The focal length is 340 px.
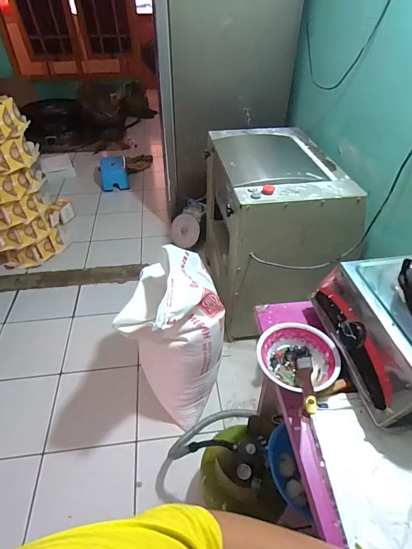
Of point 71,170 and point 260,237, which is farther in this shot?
point 71,170

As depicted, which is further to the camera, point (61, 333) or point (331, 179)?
point (61, 333)

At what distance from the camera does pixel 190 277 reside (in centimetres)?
106.2

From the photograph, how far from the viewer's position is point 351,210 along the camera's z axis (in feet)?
3.605

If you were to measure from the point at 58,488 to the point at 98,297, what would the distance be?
0.841m

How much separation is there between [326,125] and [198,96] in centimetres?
63.8

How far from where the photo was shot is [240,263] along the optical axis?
1180 mm

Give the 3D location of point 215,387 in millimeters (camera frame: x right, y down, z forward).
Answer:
(37, 427, 1290)

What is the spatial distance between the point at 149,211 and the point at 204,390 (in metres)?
1.417

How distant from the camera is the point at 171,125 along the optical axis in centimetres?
171.9

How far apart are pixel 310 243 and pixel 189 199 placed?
0.921 metres

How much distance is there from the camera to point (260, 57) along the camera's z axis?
5.365 ft

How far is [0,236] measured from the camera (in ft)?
5.629

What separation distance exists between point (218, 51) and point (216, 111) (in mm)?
251

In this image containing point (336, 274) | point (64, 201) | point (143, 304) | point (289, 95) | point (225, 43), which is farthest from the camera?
point (64, 201)

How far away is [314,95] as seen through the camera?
57.37 inches

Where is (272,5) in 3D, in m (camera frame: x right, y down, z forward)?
(0.302, -1.213, 1.537)

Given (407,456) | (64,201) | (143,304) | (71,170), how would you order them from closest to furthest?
(407,456) < (143,304) < (64,201) < (71,170)

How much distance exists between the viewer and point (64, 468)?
1104 millimetres

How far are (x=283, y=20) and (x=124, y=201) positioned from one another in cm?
135.2

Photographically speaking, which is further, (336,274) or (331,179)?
(331,179)

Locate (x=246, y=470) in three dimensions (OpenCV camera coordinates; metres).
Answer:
(0.100, 0.479, 0.833)

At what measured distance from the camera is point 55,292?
1693 millimetres
